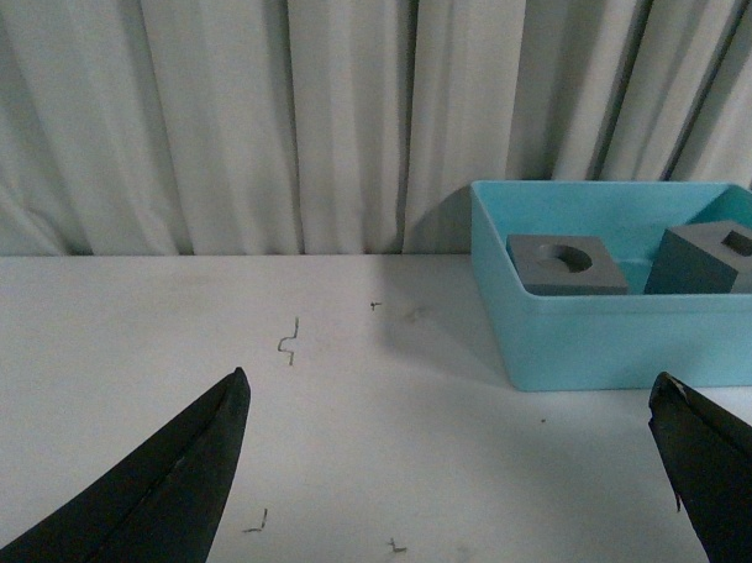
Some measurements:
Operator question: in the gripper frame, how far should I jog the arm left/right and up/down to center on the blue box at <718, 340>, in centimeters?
25.2 cm to the right, 17.4 cm down
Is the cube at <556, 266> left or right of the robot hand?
right
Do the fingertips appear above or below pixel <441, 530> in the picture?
above
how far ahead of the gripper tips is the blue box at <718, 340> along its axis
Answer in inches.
around 9.3 in
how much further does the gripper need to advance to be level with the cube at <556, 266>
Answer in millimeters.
around 325 mm
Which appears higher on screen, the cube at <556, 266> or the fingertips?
the cube at <556, 266>
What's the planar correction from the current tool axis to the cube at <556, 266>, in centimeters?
14.3 cm to the right, 15.5 cm down
